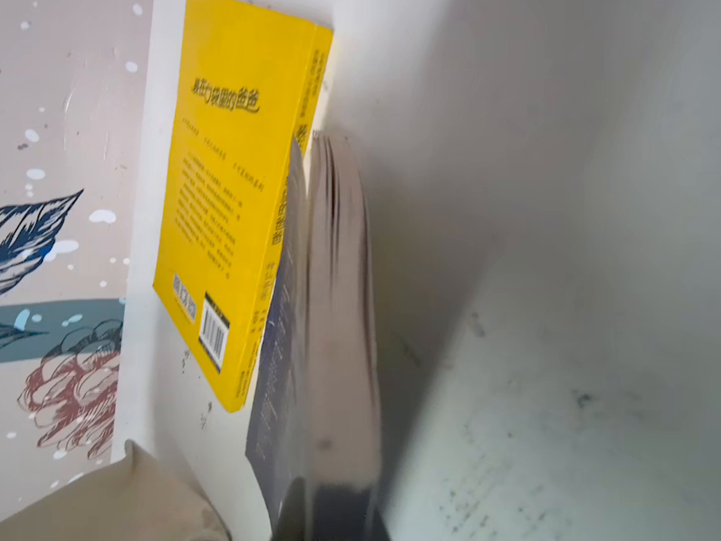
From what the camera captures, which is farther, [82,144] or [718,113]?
[82,144]

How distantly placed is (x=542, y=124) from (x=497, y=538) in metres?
0.118

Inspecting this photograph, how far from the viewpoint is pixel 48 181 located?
0.411m

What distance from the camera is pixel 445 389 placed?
0.471 ft

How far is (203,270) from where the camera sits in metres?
0.261

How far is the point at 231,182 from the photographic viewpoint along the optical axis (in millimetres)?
228

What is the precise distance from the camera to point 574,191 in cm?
11.2

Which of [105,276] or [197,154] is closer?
[197,154]

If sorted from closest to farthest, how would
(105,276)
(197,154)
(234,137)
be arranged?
(234,137) → (197,154) → (105,276)

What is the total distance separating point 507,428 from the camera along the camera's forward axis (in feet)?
0.423

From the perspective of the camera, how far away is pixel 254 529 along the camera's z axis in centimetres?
26.1

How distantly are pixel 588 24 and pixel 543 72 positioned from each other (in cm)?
1.3

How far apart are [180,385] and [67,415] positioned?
0.372 metres

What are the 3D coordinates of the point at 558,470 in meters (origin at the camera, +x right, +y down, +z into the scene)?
(0.054, 0.052, 0.119)

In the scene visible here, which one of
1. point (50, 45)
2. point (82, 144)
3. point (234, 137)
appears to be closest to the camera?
point (234, 137)

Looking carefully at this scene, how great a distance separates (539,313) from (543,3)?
79mm

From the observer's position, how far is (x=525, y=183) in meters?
0.120

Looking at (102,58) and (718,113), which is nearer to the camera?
(718,113)

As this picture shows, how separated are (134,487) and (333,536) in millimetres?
334

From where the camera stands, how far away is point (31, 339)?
48.8 cm

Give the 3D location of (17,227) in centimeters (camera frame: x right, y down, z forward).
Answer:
(-37.7, -4.4, 41.7)

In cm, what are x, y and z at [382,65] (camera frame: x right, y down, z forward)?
(0.8, -7.4, 15.8)

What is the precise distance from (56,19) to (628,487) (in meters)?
0.497
